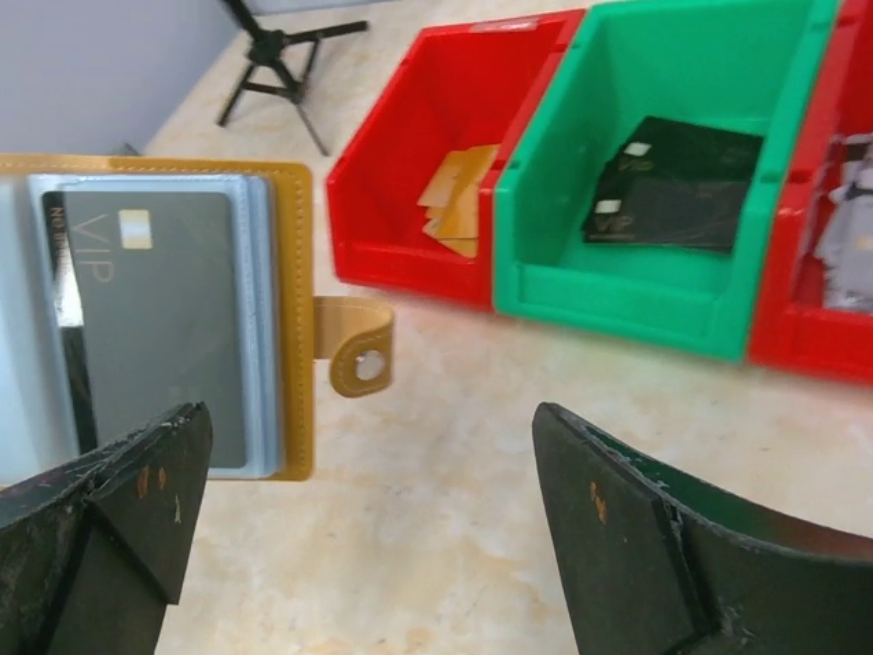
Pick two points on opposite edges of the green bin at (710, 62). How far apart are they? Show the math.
True span ≈ 12.3 cm
Opposite edges: (532, 119), (781, 187)
Span in the image = √((781 − 532)² + (187 − 119)²) = 258 px
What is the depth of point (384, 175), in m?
0.401
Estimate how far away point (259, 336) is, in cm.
17.8
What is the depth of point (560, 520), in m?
0.127
